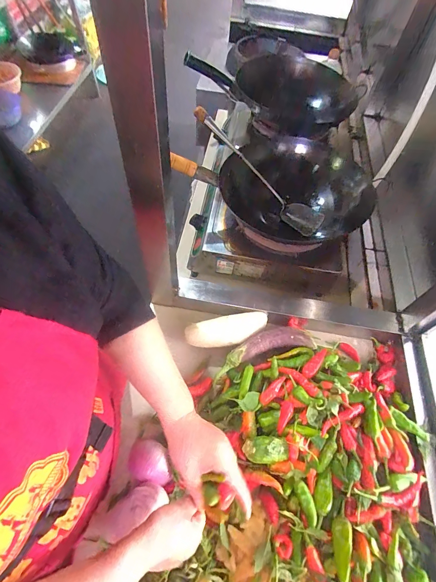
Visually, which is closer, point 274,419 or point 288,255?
point 274,419

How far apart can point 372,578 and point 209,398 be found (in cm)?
35.3

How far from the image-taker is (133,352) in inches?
16.31

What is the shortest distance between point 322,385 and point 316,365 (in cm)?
3.9

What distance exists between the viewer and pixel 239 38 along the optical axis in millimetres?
1581

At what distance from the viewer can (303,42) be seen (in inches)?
66.91

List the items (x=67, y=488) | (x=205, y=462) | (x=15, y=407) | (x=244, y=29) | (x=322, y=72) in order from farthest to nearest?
(x=244, y=29), (x=322, y=72), (x=205, y=462), (x=67, y=488), (x=15, y=407)

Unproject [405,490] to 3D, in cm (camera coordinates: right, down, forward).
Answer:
(30.2, 32.0, 49.8)

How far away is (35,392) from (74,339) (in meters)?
0.050

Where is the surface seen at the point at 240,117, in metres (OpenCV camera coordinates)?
(0.079, -0.596, 1.069)

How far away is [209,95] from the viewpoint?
126.0cm

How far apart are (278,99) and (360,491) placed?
1162mm

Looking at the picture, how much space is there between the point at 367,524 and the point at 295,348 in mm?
294

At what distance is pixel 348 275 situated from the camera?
0.858m

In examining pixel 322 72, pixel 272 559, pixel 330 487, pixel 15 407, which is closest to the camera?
pixel 15 407

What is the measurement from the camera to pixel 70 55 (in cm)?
215.8

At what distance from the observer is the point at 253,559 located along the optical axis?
18.22 inches

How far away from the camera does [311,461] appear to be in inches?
20.00

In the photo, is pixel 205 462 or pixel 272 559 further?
pixel 272 559

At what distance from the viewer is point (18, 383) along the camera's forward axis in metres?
0.230

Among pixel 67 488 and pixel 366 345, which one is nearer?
pixel 67 488

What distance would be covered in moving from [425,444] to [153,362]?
497 mm

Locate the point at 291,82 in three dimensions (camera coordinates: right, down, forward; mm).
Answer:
(238, -675, 1005)
